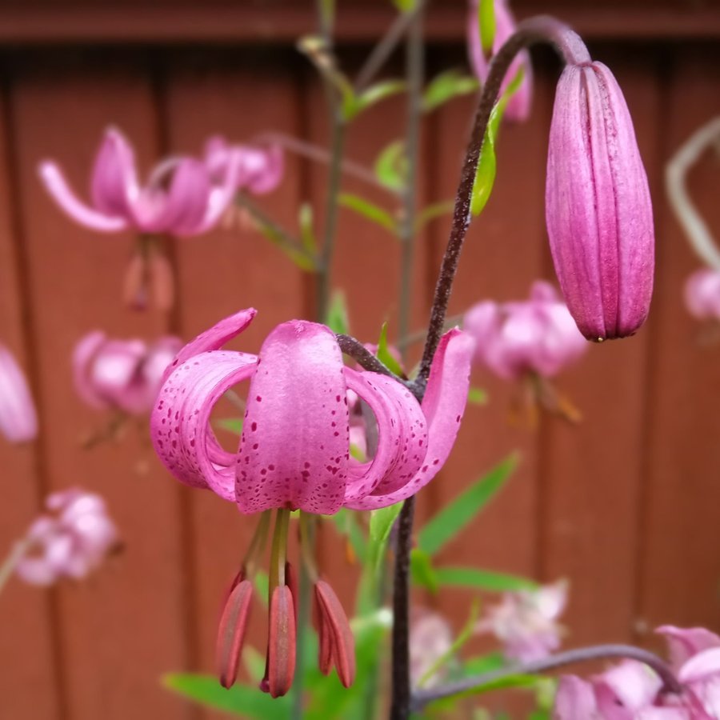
Query: Compare the depth of the curved stem at pixel 474,150 and pixel 438,116; which is closer to the camera? Tell me briefly.
Result: The curved stem at pixel 474,150, I think.
Query: I wonder if the hanging flower head at pixel 301,457 is further away from the camera than the blurred pink flower at pixel 151,202. (Y/N)
Result: N
Query: Compute the norm of the vector from the unopened lily bud at pixel 598,206 to the curved stem at pixel 474,150. Tell me briefly.
Result: Around 2.1 centimetres.
Query: Give the depth of pixel 118,151 relative to the camera. Tell me briefly.
Result: 30.1 centimetres, roughly.
Query: Where along the depth axis is the unopened lily bud at pixel 598,206, counting from the camera? Answer in a sentence.
Result: The unopened lily bud at pixel 598,206 sits about 16.6 centimetres away.
Query: how far away is the recurved petal at pixel 296,424 from the camera in this shot
Tell me briefly.
Result: 15.9 centimetres.
Query: Is the camera closer to pixel 58,277 than to pixel 328,412? (Y/N)
Result: N
Query: The recurved petal at pixel 296,424 to the hanging flower head at pixel 301,457, how far? Tell me briefly.
Result: 0.6 centimetres
